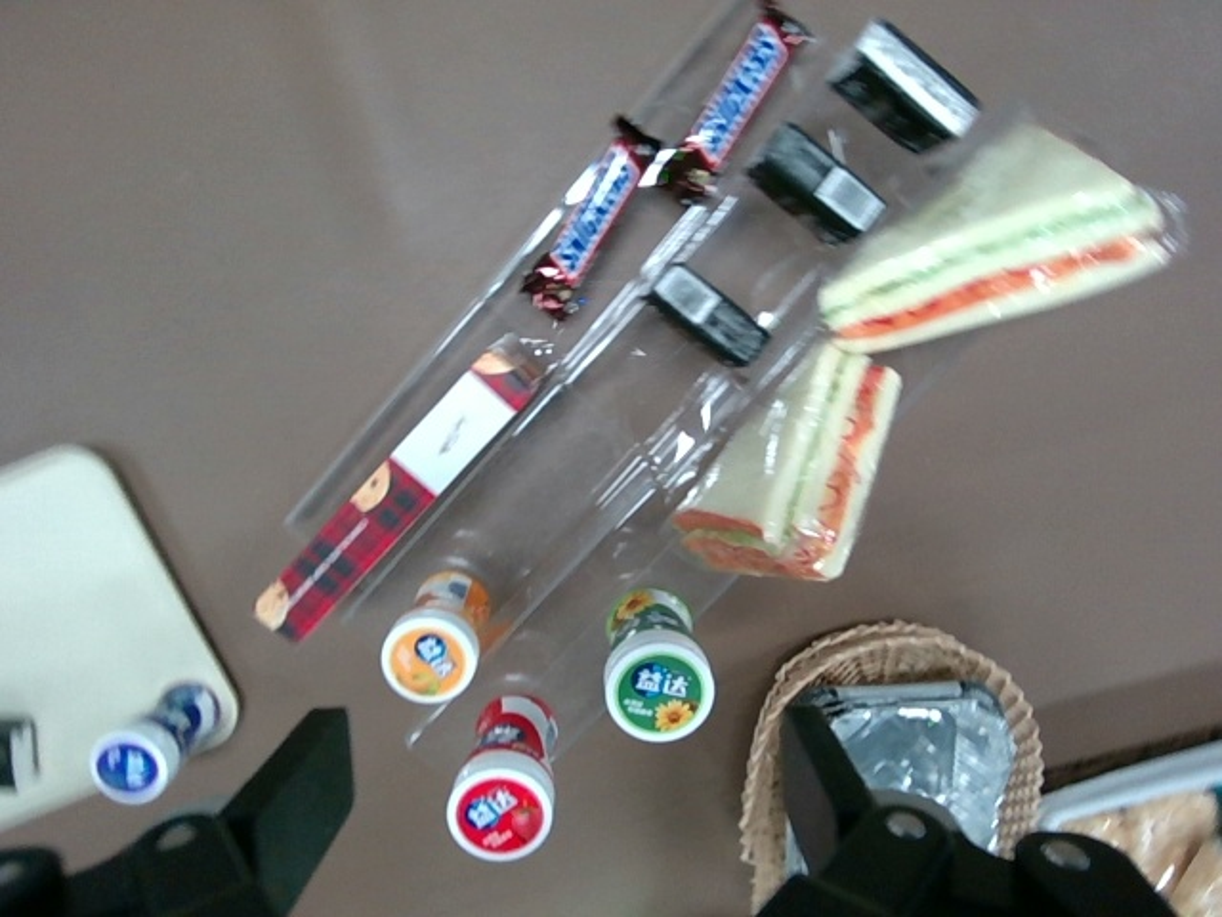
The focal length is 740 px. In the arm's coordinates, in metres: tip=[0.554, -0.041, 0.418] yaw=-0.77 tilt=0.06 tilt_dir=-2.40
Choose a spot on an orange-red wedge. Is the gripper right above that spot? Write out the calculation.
Orange-red wedge: pixel (791, 469)
Spot straight below the gripper: (611, 427)
Offset right in the image ≈ 0.089 m
Offset up in the image ≈ 0.011 m, ignoring height (the point only appears below the landing spot because of the viewpoint)
Image right, in the arm's axes = (cos(yaw), sin(yaw)) = (cos(-0.77), sin(-0.77)) = (0.718, -0.696)
Image up, in the arm's axes = (-sin(yaw), cos(yaw)) = (0.696, 0.718)
Move = offset right × image right + offset up × image up = 0.089 × (0.718, -0.696) + 0.011 × (0.696, 0.718) = (0.072, -0.054) m
Goal = tip + move = (0.554, -0.041) + (0.072, -0.054) = (0.626, -0.095) m
Length of the move = √(0.072² + (-0.054)²) = 0.090 m
Lined up (within 0.02 m)? 0.090 ≥ 0.02, so no
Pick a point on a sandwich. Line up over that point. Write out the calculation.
Sandwich: pixel (995, 237)
Spot straight below the gripper: (611, 427)
Offset right in the image ≈ 0.182 m
Offset up in the image ≈ 0.115 m
Image right, in the arm's axes = (cos(yaw), sin(yaw)) = (cos(-0.77), sin(-0.77)) = (0.718, -0.696)
Image up, in the arm's axes = (-sin(yaw), cos(yaw)) = (0.696, 0.718)
Move = offset right × image right + offset up × image up = 0.182 × (0.718, -0.696) + 0.115 × (0.696, 0.718) = (0.211, -0.044) m
Goal = tip + move = (0.554, -0.041) + (0.211, -0.044) = (0.765, -0.085) m
Length of the move = √(0.211² + (-0.044)²) = 0.216 m
Lined up before the move (within 0.02 m)? 0.216 ≥ 0.02, so no
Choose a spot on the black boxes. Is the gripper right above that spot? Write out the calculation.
Black boxes: pixel (812, 180)
Spot straight below the gripper: (611, 427)
Offset right in the image ≈ 0.117 m
Offset up in the image ≈ 0.155 m
Image right, in the arm's axes = (cos(yaw), sin(yaw)) = (cos(-0.77), sin(-0.77)) = (0.718, -0.696)
Image up, in the arm's axes = (-sin(yaw), cos(yaw)) = (0.696, 0.718)
Move = offset right × image right + offset up × image up = 0.117 × (0.718, -0.696) + 0.155 × (0.696, 0.718) = (0.192, 0.030) m
Goal = tip + move = (0.554, -0.041) + (0.192, 0.030) = (0.746, -0.011) m
Length of the move = √(0.192² + 0.030²) = 0.194 m
Lined up (within 0.02 m)? 0.194 ≥ 0.02, so no
